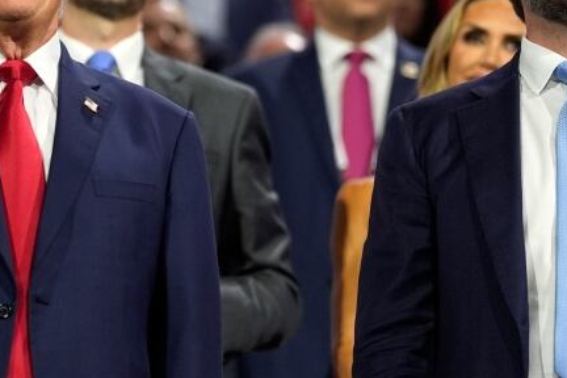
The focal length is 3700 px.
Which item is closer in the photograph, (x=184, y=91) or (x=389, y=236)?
(x=389, y=236)

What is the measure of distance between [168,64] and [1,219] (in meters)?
2.95

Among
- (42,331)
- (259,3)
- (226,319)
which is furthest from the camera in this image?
(259,3)

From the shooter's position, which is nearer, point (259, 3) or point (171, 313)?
point (171, 313)

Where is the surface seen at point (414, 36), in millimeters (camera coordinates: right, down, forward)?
(595, -697, 16891)

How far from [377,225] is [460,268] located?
0.27 metres

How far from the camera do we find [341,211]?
32.4ft

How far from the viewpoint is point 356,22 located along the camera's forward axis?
12615 mm

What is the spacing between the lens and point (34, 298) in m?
6.95

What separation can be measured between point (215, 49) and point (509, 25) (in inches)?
217

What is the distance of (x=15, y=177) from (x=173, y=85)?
8.40 ft

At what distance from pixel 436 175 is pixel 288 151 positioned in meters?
4.13

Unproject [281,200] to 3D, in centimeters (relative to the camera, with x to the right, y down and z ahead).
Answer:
(-1, 3, 1153)

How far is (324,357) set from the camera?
1125 cm

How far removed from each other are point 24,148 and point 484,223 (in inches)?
36.6

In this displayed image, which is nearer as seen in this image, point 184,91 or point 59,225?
point 59,225

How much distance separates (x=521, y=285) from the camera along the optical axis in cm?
723

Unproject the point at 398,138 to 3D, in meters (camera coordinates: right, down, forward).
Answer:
(0.24, -0.10, 7.69)

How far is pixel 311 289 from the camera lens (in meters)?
11.3

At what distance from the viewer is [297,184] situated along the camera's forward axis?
11.6 meters

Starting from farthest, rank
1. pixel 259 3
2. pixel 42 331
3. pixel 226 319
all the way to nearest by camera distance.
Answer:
pixel 259 3
pixel 226 319
pixel 42 331

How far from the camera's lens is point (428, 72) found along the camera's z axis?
10.3 meters

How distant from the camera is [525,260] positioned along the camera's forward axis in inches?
288
